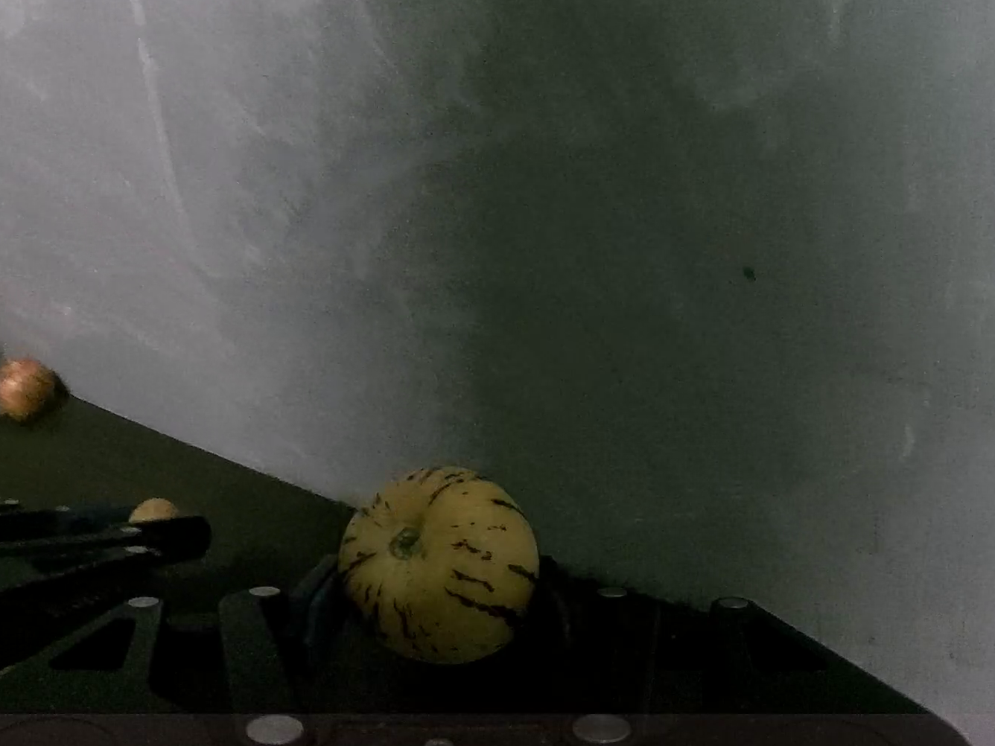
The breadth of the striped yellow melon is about 4.3 centimeters.
